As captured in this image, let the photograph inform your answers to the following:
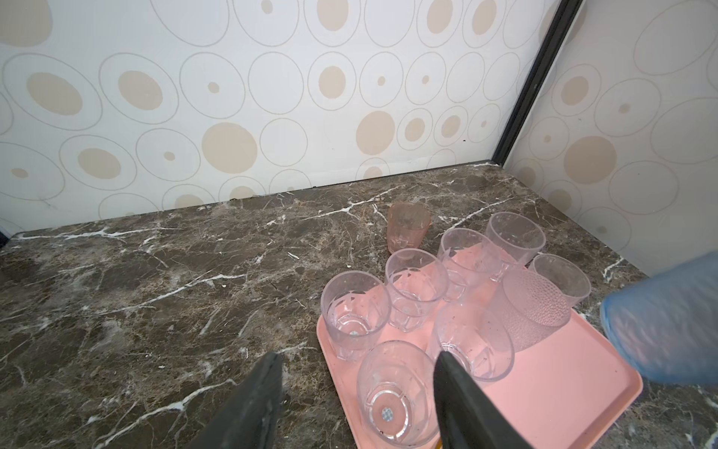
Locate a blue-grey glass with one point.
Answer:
(668,318)

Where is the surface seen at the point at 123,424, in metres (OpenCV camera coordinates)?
(-0.258, 0.207, 0.278)

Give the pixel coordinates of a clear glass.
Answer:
(396,392)

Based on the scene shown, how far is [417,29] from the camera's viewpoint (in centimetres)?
51.5

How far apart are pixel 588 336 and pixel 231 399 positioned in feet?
1.66

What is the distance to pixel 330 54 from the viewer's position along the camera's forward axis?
19.32 inches

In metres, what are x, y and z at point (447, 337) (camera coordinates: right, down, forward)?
(0.126, 0.145, 0.347)

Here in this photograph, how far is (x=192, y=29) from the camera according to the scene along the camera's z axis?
403 mm

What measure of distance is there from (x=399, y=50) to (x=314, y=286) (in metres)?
0.48

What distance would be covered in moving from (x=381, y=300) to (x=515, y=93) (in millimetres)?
696

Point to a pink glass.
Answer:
(408, 229)

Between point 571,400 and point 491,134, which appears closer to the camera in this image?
point 571,400

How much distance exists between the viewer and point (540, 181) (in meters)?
0.71

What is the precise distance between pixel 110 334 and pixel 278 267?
9.22 inches

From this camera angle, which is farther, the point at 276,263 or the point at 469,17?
the point at 469,17

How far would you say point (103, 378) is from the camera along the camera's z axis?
0.31m

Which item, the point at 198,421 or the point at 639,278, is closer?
the point at 198,421

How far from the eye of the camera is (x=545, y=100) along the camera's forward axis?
0.67 m

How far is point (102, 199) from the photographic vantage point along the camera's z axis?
50.2cm

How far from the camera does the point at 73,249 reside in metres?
0.44
